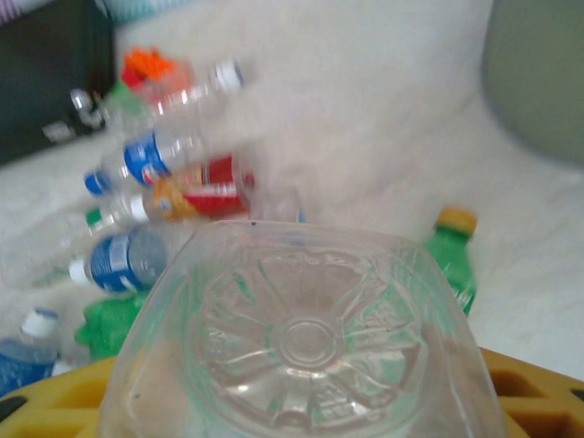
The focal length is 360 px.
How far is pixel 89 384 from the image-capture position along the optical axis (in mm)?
68

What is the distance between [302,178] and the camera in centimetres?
38.8

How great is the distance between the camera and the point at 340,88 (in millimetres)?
406

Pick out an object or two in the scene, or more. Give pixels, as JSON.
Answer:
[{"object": "clear bottle", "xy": [305, 302]}]

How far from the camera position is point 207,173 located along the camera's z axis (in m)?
0.350

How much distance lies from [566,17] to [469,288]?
0.192m

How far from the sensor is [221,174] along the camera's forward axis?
0.346m

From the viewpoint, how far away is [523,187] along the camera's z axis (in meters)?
0.328

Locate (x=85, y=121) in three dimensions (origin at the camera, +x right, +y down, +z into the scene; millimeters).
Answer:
(-259, -121, 445)

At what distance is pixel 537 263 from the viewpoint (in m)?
0.309

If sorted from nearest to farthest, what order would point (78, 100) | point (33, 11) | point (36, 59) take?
1. point (78, 100)
2. point (36, 59)
3. point (33, 11)

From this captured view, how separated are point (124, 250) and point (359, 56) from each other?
12.91 inches

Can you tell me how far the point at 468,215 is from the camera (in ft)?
0.994

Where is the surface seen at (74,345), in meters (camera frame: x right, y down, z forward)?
(-0.249, 0.144, 0.405)

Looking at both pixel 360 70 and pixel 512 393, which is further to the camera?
pixel 360 70

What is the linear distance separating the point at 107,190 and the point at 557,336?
0.466 meters

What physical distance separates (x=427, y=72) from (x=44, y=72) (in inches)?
18.16

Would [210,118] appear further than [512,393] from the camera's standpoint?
Yes
